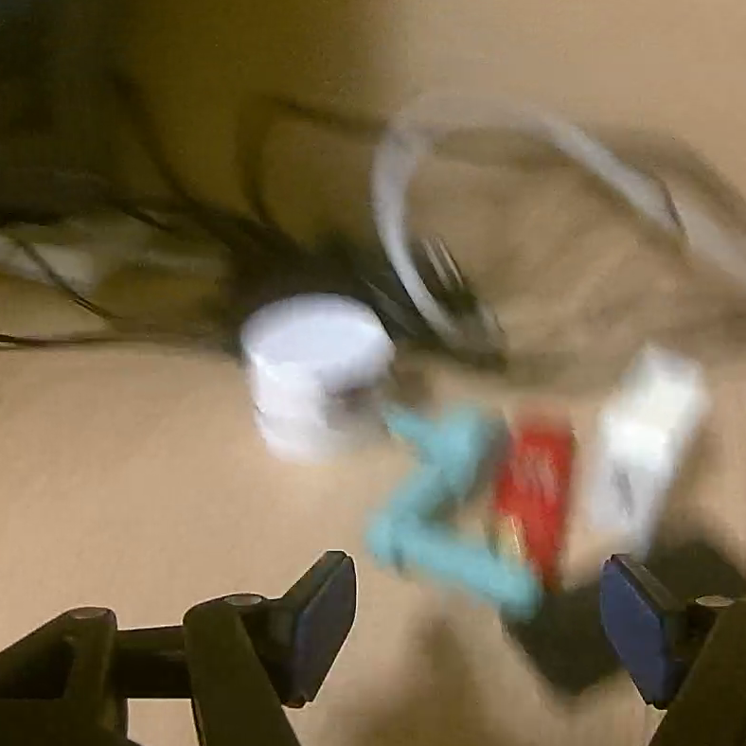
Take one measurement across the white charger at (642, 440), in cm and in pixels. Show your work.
True size: about 6.5 cm
Endpoints: (600, 535), (680, 357)
Size in the image = sqrt((680 - 600)^2 + (535 - 357)^2) = 195 px
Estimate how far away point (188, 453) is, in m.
0.244
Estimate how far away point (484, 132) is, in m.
0.328
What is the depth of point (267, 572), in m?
0.202
